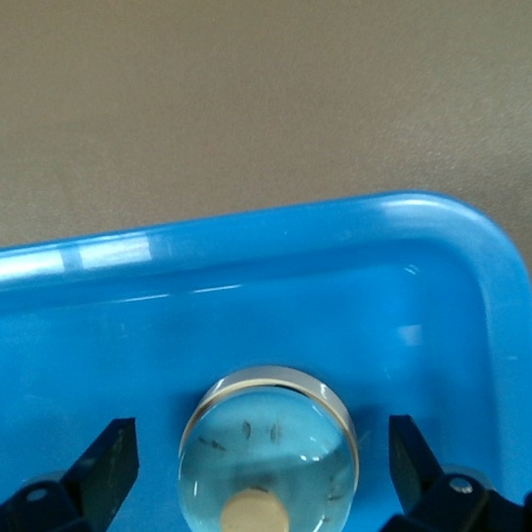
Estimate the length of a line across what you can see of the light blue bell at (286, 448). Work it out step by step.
True size ≈ 5.8 cm
Edges: (180, 448), (357, 448)
Size in the image = 357 − 180 = 177 px
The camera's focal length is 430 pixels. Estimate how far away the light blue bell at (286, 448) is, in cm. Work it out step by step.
Depth = focal length × true size ÷ size in the image = 430 × 5.8 ÷ 177 = 14.1 cm
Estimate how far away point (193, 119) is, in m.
0.157
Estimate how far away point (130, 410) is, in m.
0.166
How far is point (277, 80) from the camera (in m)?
0.153
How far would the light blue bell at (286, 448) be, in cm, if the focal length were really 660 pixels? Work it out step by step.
Depth = focal length × true size ÷ size in the image = 660 × 5.8 ÷ 177 = 21.6 cm
